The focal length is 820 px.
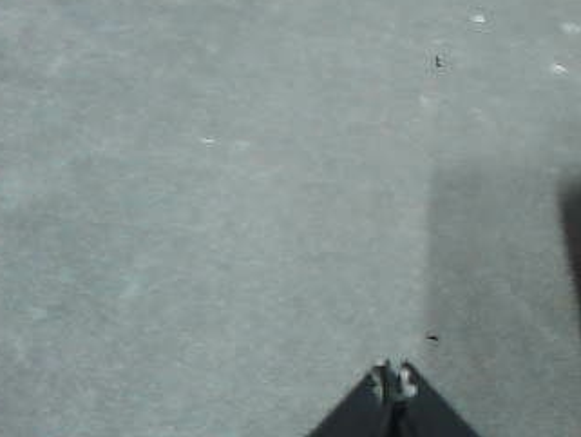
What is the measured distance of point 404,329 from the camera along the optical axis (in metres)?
0.308

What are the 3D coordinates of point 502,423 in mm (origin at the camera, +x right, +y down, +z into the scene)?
(71, 69, 272)

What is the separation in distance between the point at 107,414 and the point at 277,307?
7.4 centimetres

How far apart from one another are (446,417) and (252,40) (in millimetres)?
425

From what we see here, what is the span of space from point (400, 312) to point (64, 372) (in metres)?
0.121

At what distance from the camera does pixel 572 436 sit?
0.268 meters

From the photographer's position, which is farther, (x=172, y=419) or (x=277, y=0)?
(x=277, y=0)

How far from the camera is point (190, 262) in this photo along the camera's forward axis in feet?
1.104

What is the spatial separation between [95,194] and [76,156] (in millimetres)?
33

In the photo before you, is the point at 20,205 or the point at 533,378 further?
the point at 20,205

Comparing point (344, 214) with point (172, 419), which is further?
point (344, 214)

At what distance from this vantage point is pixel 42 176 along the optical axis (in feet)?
1.247

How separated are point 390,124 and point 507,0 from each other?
221 mm

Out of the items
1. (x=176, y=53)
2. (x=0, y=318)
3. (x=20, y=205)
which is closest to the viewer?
(x=0, y=318)

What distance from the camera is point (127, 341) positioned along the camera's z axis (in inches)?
11.77

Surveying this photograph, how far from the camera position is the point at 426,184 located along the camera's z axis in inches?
15.37

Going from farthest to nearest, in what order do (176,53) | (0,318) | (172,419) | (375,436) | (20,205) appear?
(176,53) > (20,205) > (0,318) > (172,419) > (375,436)

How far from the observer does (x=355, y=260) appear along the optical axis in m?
0.340

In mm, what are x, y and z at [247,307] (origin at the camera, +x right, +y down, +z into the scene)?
(-16, 34, 315)

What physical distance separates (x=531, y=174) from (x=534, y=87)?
0.100 m

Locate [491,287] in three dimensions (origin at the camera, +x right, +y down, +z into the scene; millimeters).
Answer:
(82, 28, 329)

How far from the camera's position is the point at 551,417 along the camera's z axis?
0.274 m

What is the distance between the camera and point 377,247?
13.70 inches
